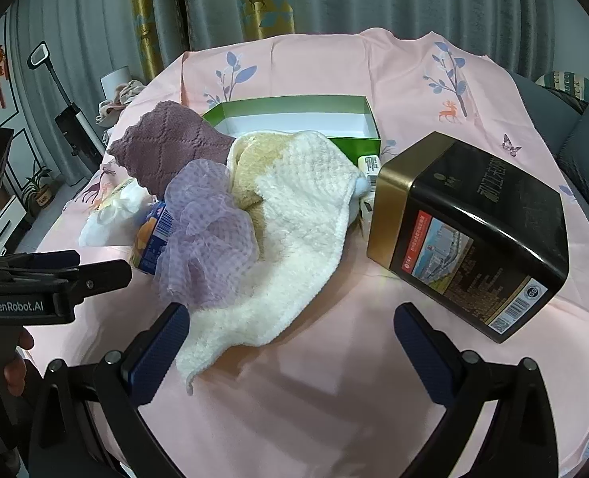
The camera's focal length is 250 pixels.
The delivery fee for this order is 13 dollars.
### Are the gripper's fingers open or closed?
The gripper is open, with a wide gap between its two fingers.

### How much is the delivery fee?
The delivery fee is 13 dollars.

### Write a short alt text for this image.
A robot gripper reaches toward assorted household items on a tabletop.

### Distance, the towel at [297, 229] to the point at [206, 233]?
approx. 5.4 cm

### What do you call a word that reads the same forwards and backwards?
It is called a palindrome.

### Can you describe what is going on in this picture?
A black two-fingered gripper is held over a table covered with a pink cloth. On the cloth are a pile of soft cloths, a purple mesh item, a green-edged box and a large black and gold container. Grey-blue curtains hang in the background.

